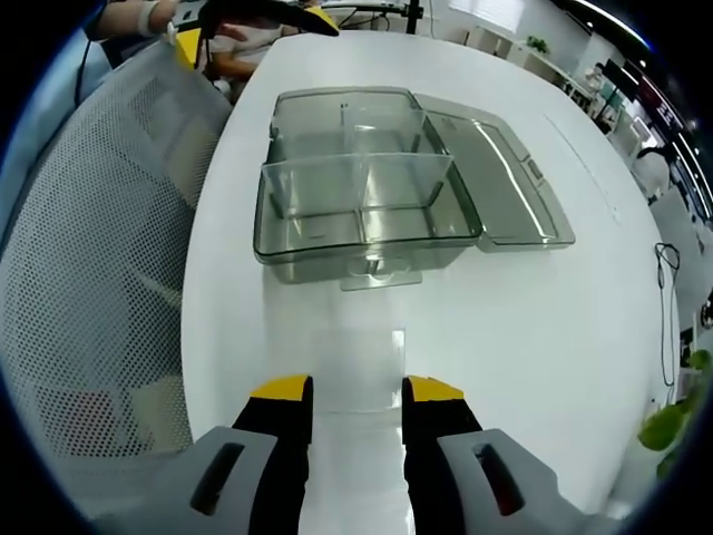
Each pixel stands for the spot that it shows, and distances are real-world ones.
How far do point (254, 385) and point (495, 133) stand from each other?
29.8 centimetres

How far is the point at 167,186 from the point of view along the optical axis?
0.566ft

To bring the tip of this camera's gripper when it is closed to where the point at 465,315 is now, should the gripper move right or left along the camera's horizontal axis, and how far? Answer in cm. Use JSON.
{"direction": "right", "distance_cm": 6.6}

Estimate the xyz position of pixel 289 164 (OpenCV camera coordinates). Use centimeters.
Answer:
(-3.7, -5.9, 11.5)

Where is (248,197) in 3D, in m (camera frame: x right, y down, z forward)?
(-0.087, -0.060, 0.168)

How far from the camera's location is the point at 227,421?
110 millimetres

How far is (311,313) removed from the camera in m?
0.14

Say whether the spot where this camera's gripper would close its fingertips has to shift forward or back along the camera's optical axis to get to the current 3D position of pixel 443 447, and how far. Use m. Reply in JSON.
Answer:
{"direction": "back", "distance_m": 0.076}

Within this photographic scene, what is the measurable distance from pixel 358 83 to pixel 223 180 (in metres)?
0.22

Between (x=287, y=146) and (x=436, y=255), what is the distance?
0.540ft

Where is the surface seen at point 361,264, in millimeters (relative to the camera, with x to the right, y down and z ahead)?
(2, -4, 125)

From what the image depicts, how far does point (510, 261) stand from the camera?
15.7 cm

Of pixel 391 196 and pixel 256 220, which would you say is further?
pixel 391 196

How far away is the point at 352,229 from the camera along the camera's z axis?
15.8 centimetres

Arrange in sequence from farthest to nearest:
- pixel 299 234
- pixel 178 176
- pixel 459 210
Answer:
pixel 178 176 > pixel 299 234 > pixel 459 210

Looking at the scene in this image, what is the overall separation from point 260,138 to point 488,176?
214mm

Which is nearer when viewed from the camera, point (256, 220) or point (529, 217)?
point (256, 220)

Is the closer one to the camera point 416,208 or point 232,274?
point 232,274

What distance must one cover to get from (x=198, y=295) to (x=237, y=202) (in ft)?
0.26

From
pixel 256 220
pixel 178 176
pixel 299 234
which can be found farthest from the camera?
pixel 178 176

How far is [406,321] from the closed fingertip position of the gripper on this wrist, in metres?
0.04

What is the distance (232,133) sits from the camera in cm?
20.2

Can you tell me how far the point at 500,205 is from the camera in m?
0.14

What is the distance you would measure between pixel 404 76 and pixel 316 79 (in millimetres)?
134

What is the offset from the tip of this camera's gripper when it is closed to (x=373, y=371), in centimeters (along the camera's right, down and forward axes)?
(0.5, -0.5, 0.2)

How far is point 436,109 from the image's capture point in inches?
6.96

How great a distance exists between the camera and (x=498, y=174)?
158 mm
